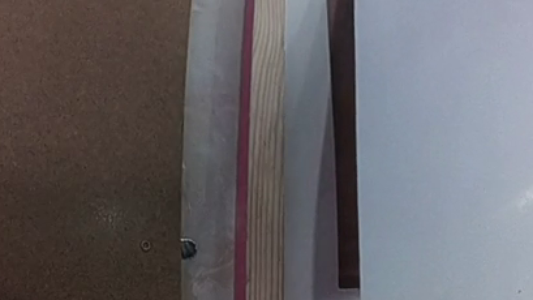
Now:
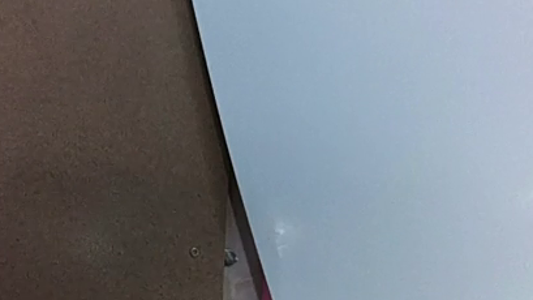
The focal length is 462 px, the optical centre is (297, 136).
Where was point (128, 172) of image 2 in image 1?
[68, 160]
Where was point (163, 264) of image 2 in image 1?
[111, 261]
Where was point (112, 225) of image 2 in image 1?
[53, 220]
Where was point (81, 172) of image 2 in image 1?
[17, 164]
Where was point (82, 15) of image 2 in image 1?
out of view
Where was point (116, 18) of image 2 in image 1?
out of view
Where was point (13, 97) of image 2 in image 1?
out of view
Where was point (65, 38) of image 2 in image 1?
out of view
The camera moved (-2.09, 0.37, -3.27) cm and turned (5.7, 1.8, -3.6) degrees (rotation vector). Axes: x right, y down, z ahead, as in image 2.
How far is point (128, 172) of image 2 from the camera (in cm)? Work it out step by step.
Match in image 1: (68, 160)
Lens distortion: too large to triangulate
Depth by eye ≈ 19.1 cm
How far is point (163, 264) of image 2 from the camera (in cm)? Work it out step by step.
Match in image 1: (111, 261)
Lens distortion: too large to triangulate
Depth by eye ≈ 18.3 cm
